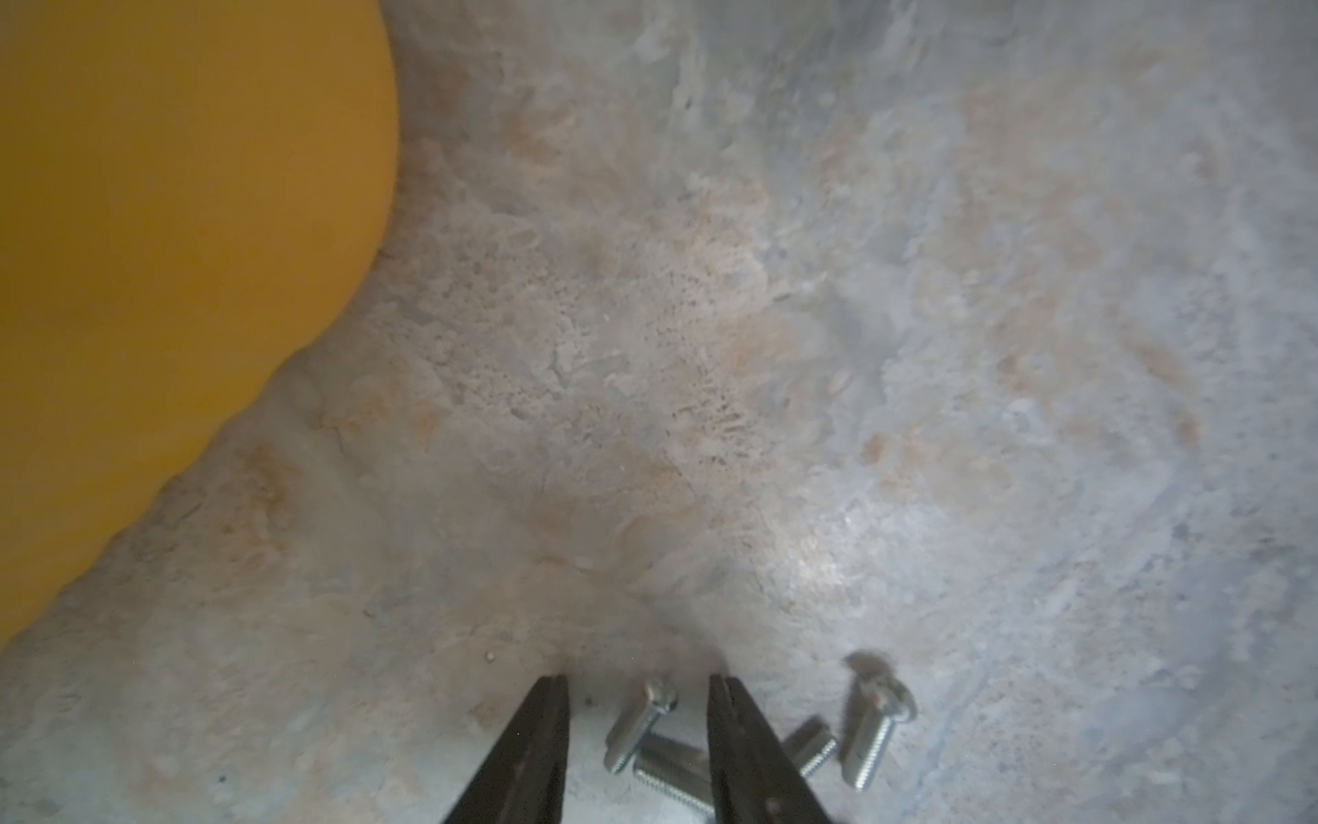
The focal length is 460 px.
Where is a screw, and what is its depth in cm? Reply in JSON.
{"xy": [889, 711], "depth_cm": 8.9}
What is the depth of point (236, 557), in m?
0.09
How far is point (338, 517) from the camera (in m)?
0.09
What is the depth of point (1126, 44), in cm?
6.9
